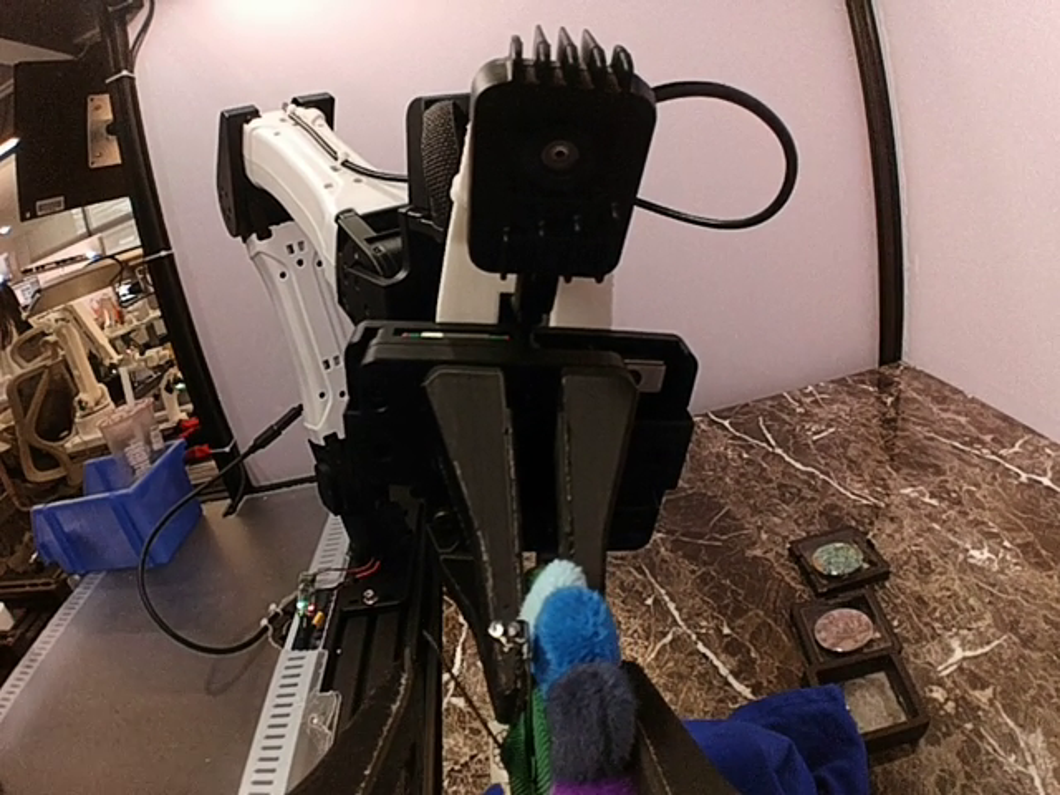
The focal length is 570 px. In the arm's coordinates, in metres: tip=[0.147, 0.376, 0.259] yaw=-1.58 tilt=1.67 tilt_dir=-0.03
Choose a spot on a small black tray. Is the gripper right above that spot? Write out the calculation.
Small black tray: at (873, 572)
Spot straight below the gripper: (517, 686)
Error right in the image ≈ 0.257 m
Error up in the image ≈ 0.240 m
Image right, in the arm's axes = (cos(yaw), sin(yaw)) = (cos(-1.58), sin(-1.58)) = (-0.009, -1.000)
Image up, in the arm's axes = (-sin(yaw), cos(yaw)) = (1.000, -0.009)
Move = error right × image right + error up × image up = 0.257 × (-0.009, -1.000) + 0.240 × (1.000, -0.009) = (0.238, -0.259) m
Target = tip + move = (0.147, 0.376) + (0.238, -0.259) = (0.385, 0.117) m
Distance to move = √(0.238² + (-0.259)²) = 0.352 m
Lined up (within 0.02 m)? 0.352 ≥ 0.02, so no
